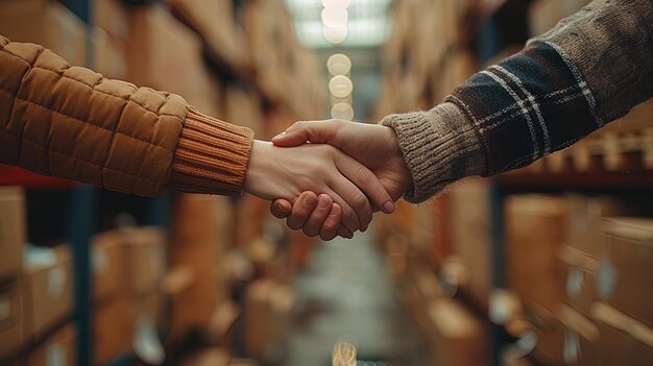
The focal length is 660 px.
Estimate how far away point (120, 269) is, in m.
0.964
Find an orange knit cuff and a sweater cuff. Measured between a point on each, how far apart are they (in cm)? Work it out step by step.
Orange knit cuff: pixel (211, 155), depth ≈ 73.5 cm
Sweater cuff: pixel (437, 148), depth ≈ 75.0 cm
Offset in the image plane ≈ 25.6 cm
Depth offset = 75.0 - 73.5 = 1.5 cm
Distance = sqrt(offset in the image plane^2 + depth offset^2) = sqrt(25.6^2 + 1.5^2) = 25.6 cm
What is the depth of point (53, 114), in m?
0.663
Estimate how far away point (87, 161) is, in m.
0.681
